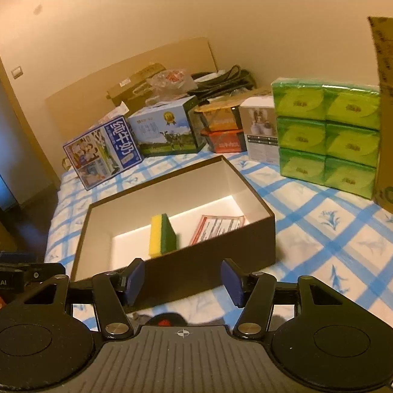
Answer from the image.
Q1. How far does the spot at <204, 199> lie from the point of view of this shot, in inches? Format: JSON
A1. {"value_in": 22.4}

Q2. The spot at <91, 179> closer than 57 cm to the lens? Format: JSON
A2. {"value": false}

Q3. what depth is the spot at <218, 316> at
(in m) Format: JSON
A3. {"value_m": 0.328}

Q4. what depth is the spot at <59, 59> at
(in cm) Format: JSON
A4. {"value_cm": 120.0}

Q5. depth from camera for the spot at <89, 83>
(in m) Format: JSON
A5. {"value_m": 1.334}

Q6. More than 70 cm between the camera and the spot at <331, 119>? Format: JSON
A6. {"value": false}

